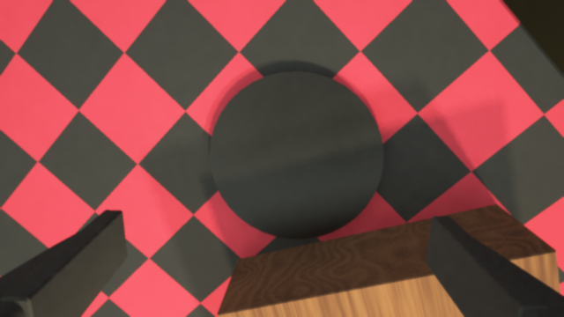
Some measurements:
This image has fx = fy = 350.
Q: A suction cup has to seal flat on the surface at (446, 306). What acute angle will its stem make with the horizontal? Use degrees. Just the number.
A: 90
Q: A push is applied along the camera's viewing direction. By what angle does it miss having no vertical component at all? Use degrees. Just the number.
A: 74
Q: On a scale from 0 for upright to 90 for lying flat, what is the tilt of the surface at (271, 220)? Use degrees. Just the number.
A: 90
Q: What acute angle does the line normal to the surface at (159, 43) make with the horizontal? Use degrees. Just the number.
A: 90
